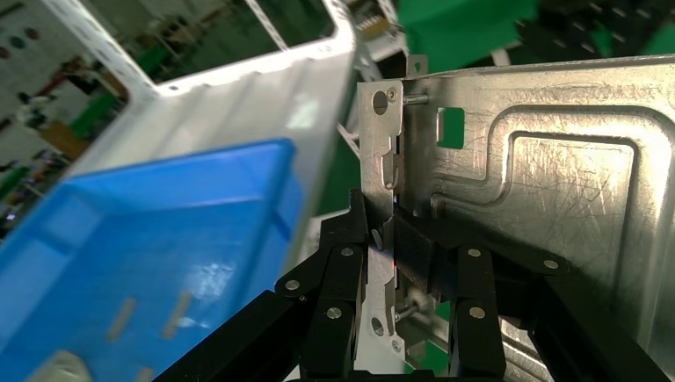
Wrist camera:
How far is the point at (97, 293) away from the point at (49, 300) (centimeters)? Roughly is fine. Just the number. 8
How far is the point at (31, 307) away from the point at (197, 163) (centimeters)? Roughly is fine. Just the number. 26
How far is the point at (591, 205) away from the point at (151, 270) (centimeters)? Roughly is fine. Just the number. 43
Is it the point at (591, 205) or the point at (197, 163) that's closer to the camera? point at (591, 205)
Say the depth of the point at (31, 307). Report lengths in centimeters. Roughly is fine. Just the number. 45
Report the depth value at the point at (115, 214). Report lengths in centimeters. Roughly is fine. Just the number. 53
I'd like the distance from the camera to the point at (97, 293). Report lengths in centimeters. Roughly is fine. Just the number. 43
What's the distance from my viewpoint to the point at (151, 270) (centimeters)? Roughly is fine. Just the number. 43
